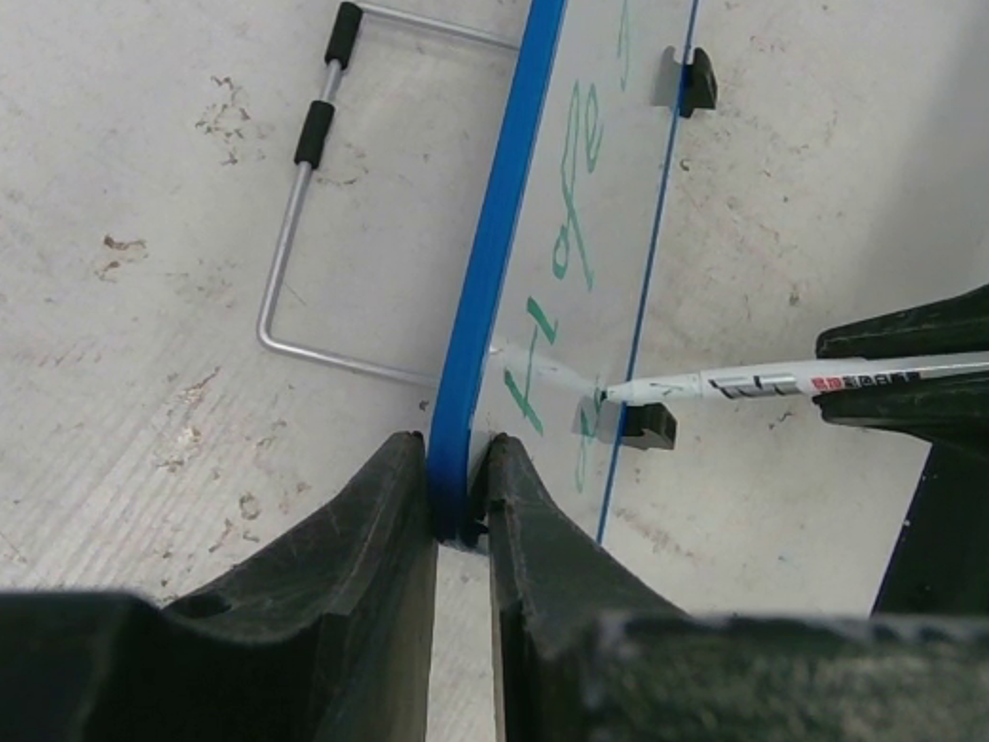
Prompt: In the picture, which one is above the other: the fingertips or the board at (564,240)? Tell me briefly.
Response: The board at (564,240) appears above the fingertips in the picture.

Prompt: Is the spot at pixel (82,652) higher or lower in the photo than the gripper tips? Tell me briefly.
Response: In the photo, the spot at pixel (82,652) appears lower than the gripper tips.

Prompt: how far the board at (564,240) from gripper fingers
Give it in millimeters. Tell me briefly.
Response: The straight-line distance between the gripper tips and the board at (564,240) is 54 millimeters.

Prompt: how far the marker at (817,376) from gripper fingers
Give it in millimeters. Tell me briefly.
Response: The straight-line distance between the gripper tips and the marker at (817,376) is 143 millimeters.

